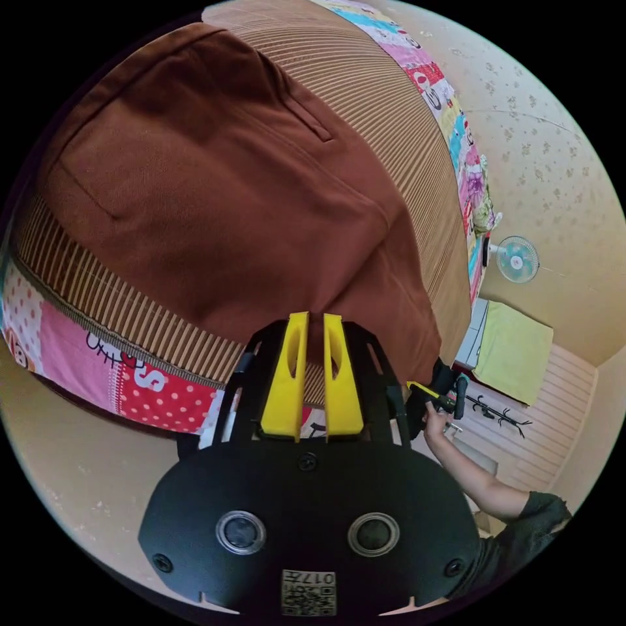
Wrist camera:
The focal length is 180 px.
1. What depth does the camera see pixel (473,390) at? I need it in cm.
148.9 cm
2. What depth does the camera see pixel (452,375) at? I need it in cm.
75.5 cm
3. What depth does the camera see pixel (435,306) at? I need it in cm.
49.3 cm
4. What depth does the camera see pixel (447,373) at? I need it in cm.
71.8 cm
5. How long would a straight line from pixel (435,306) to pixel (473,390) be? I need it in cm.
187.7 cm
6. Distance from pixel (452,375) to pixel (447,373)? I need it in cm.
8.4 cm
